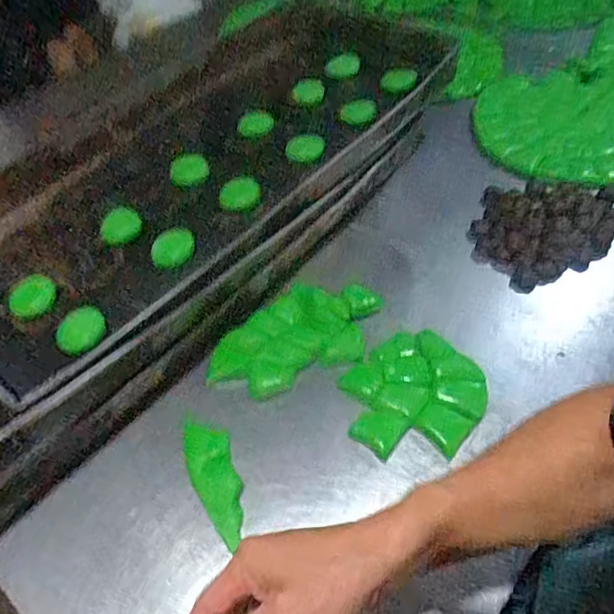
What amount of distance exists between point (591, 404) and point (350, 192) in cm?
43.7

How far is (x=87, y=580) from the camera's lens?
20.19 inches

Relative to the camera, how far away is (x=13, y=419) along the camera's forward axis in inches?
21.74

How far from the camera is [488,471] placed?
355 mm

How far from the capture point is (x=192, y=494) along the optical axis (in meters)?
0.54

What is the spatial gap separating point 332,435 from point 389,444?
0.202ft

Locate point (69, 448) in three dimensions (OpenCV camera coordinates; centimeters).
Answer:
(-25.4, 15.1, 56.7)

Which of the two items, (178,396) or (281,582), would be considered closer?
(281,582)

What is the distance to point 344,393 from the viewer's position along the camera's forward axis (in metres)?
0.60

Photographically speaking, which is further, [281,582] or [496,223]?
[496,223]

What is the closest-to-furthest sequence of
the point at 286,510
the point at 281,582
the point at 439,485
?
the point at 281,582
the point at 439,485
the point at 286,510

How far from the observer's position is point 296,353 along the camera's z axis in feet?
2.04

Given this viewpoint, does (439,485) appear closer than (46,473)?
Yes

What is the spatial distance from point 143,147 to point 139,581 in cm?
51.8

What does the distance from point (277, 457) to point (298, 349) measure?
126 millimetres

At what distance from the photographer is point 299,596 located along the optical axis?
0.30 m

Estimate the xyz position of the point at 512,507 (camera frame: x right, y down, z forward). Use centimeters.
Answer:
(13.2, 12.9, 34.1)

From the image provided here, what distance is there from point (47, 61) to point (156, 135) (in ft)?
0.47

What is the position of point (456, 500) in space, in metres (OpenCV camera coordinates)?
(0.095, 0.122, 0.336)

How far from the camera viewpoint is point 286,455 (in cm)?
57.0

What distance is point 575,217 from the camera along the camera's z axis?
0.74 m

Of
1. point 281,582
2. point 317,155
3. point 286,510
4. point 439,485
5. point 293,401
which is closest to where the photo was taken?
point 281,582
